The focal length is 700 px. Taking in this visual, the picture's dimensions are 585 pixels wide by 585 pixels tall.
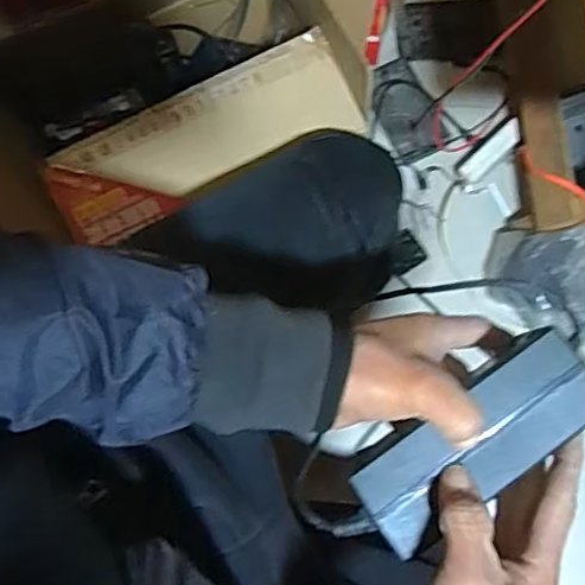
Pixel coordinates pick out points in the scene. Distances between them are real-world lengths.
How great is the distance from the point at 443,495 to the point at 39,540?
0.651 ft

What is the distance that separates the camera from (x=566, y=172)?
84.7 centimetres

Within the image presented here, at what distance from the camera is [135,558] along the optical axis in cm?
38.2

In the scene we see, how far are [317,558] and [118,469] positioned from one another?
0.227 m

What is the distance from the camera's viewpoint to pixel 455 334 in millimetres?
432

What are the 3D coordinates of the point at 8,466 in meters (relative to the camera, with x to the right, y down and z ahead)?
(-0.130, 0.079, 0.352)

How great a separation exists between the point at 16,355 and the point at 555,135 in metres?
0.716

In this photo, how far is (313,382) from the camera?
0.390 meters

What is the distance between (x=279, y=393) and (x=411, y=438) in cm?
8.1

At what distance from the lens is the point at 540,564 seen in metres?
0.374

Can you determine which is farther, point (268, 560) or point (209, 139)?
point (209, 139)

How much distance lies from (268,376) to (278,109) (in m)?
0.381

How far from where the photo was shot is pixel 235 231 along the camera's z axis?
57.1 centimetres

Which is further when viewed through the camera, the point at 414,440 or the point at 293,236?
the point at 293,236

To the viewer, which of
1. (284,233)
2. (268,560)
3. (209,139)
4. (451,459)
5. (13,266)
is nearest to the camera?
(13,266)

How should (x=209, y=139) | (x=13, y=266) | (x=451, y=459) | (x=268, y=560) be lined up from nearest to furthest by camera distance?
(x=13, y=266) < (x=451, y=459) < (x=268, y=560) < (x=209, y=139)

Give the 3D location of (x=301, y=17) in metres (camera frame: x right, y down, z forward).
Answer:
(0.010, -0.288, 0.711)

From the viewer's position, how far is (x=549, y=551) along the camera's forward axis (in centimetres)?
38.1

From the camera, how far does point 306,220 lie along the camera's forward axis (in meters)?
0.590

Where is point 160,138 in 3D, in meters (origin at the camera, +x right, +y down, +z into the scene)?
(-0.127, -0.152, 0.690)

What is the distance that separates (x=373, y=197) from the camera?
0.635m

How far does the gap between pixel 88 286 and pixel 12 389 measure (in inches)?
2.36
